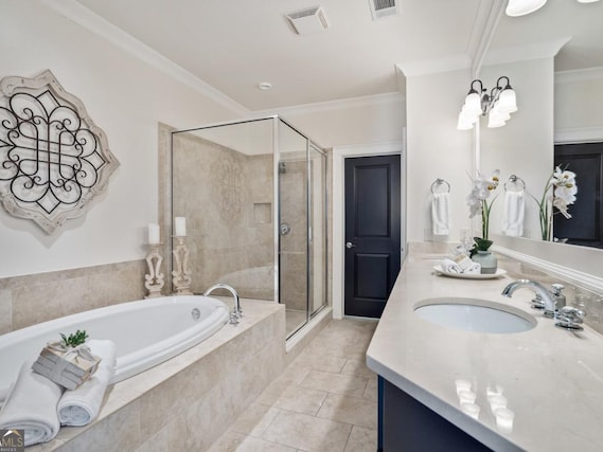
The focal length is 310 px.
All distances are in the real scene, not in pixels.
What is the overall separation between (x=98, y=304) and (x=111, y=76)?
162 cm

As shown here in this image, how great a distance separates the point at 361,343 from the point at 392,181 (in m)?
1.81

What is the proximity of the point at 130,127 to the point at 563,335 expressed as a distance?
2708 millimetres

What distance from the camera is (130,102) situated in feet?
7.64

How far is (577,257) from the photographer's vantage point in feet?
3.23

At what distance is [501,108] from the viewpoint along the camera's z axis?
174 centimetres

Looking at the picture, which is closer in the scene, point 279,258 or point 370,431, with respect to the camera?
point 370,431

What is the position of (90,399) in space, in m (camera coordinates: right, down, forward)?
(-0.67, 0.55, 0.96)

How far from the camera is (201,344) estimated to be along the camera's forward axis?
1.62 meters

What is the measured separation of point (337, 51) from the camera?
2534 millimetres

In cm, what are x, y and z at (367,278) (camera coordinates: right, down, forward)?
(78, 63, 365)

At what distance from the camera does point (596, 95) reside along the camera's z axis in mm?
859

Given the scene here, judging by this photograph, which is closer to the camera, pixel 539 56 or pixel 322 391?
pixel 539 56

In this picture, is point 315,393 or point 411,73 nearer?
point 315,393

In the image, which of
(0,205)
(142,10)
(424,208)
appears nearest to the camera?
(0,205)

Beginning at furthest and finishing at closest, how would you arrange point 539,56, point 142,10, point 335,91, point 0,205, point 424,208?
1. point 335,91
2. point 424,208
3. point 142,10
4. point 0,205
5. point 539,56

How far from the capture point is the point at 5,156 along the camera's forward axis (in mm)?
1581

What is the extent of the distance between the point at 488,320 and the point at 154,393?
4.27ft

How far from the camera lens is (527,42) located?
136 centimetres

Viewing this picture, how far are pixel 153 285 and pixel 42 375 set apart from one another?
1.47 metres

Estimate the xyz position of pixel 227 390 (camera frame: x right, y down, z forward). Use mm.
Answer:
(-408, 900, 1666)

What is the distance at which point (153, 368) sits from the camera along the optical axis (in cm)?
132

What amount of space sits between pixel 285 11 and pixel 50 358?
2276 mm
